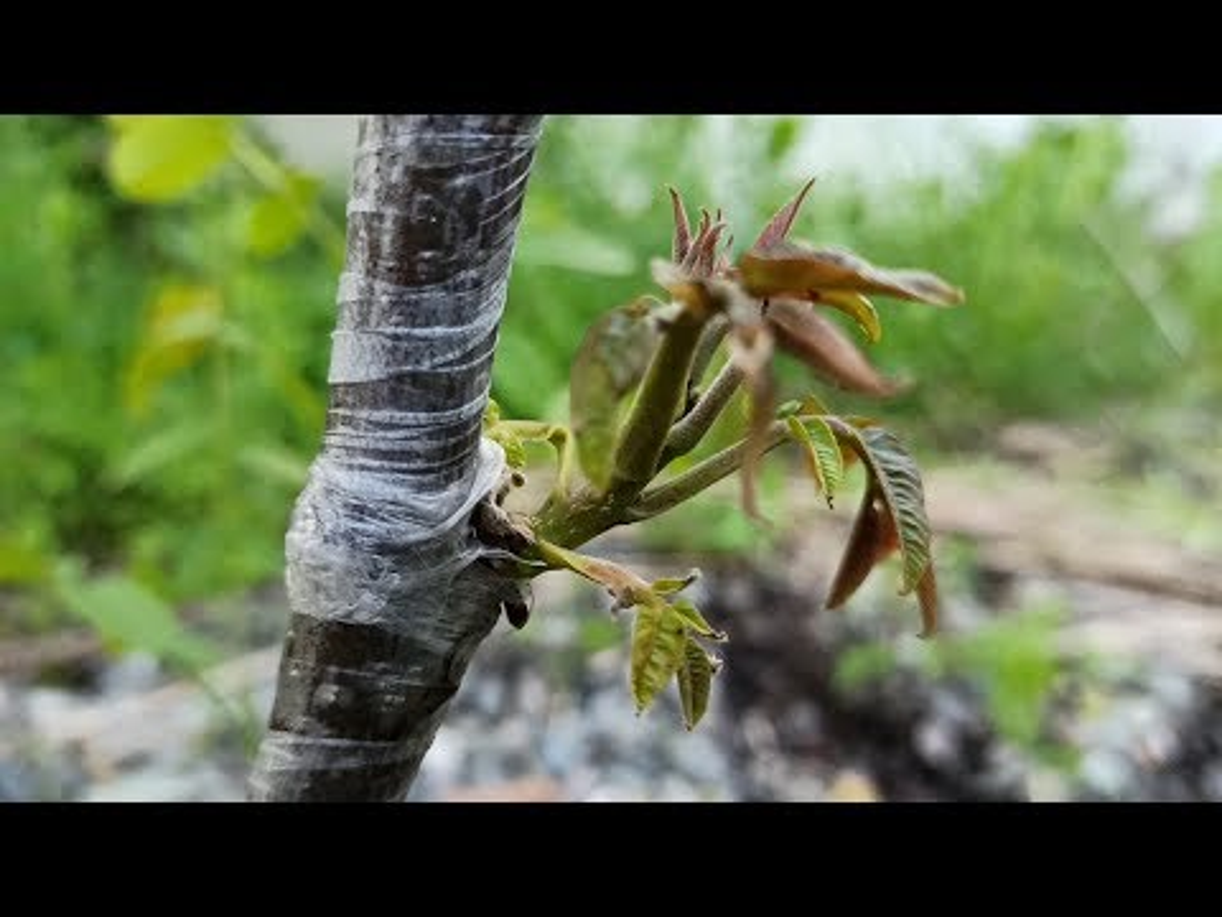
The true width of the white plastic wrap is 0.9 inches.
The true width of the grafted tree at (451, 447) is 3.7 inches.
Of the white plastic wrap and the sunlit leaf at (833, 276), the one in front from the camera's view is the sunlit leaf.
